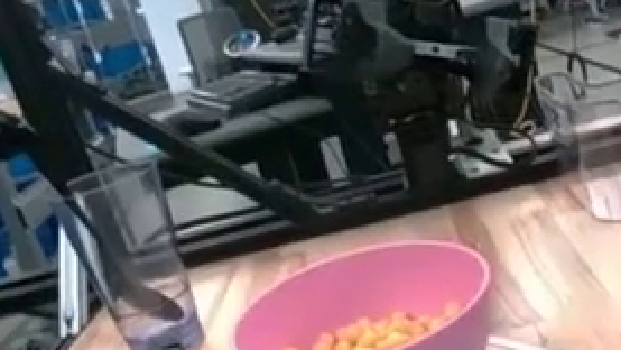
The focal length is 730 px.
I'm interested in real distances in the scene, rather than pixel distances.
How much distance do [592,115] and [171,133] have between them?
0.46 metres

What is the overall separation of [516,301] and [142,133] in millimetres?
472

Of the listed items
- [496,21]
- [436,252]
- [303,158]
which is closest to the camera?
[436,252]

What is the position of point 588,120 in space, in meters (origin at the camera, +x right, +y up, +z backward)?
(0.232, 0.046, -0.598)

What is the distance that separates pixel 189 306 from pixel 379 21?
0.27 meters

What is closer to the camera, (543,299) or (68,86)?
(543,299)

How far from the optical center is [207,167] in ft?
2.76

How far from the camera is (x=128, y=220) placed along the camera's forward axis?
0.54 m

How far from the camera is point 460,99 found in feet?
2.41

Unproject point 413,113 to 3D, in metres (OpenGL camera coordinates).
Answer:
(0.106, 0.062, -0.747)

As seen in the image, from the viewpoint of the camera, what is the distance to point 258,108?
4.769 ft

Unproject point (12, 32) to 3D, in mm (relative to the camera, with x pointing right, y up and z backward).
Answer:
(-299, 141, -779)

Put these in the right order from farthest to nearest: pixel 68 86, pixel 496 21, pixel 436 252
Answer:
pixel 68 86
pixel 496 21
pixel 436 252

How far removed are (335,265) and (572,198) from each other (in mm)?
316

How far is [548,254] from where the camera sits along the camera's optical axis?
1.929 ft

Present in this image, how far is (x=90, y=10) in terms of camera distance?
446.8 centimetres

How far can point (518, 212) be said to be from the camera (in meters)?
0.70

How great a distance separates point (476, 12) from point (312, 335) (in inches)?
11.43

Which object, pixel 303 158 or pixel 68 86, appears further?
pixel 303 158

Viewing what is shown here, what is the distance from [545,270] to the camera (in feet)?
1.84

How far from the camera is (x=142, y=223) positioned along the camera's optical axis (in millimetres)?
545

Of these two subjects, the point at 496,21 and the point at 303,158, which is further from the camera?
the point at 303,158

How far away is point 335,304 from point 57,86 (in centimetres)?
45.2
